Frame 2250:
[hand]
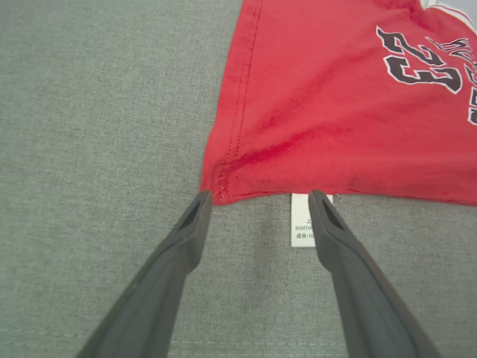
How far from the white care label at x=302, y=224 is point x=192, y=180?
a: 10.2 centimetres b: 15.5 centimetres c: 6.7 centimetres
c
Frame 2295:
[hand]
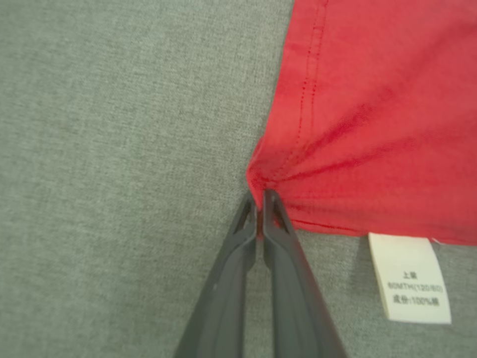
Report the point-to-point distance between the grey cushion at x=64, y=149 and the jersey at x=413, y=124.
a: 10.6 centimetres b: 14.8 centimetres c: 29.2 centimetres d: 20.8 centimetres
b
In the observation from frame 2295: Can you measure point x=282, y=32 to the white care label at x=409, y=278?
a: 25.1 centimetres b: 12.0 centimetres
b
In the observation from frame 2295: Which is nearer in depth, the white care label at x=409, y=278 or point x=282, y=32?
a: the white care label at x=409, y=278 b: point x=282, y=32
a
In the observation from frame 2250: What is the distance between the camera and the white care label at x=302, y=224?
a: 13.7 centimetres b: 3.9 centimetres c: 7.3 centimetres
a
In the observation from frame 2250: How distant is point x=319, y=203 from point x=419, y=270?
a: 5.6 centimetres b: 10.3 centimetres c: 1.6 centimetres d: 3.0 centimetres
b
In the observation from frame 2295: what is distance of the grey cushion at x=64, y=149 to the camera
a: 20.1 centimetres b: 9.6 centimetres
b
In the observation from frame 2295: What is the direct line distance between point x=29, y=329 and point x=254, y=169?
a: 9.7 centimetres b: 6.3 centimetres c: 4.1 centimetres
a
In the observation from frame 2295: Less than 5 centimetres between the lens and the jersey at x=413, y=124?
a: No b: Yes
a
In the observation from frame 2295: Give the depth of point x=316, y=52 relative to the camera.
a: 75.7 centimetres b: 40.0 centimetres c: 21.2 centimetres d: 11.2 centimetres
d
